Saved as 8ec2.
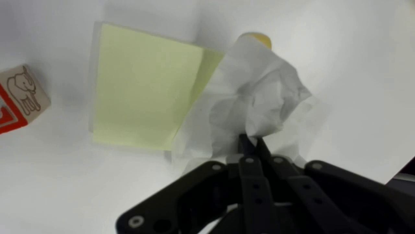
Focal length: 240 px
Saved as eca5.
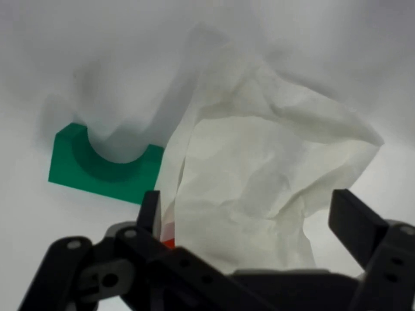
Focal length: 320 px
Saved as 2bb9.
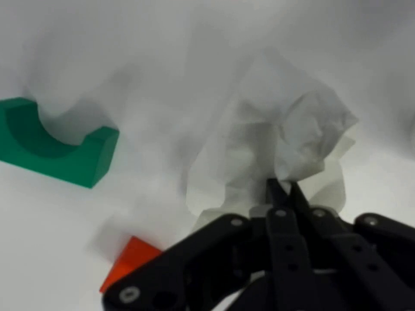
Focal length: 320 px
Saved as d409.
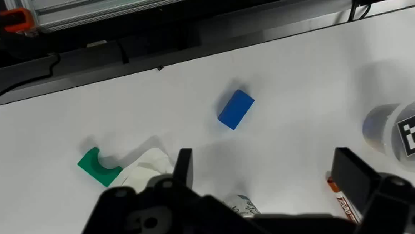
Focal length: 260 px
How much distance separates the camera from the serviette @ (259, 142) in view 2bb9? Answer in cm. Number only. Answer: 16.1
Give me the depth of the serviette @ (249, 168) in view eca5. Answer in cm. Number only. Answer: 20.5
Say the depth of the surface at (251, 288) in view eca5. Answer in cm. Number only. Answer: 8.4
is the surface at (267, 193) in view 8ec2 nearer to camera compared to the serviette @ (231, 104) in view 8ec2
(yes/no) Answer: yes
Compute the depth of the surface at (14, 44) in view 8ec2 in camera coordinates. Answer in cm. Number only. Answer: 13.9
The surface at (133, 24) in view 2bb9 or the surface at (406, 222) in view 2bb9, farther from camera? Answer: surface at (406, 222) in view 2bb9
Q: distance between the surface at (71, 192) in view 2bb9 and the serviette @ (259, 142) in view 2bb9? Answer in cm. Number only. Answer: 13.1
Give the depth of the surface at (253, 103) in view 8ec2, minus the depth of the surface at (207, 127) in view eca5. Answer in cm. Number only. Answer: -5.1
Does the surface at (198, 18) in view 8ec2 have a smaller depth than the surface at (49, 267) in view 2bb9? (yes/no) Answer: yes
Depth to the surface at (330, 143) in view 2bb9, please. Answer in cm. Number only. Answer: 14.9
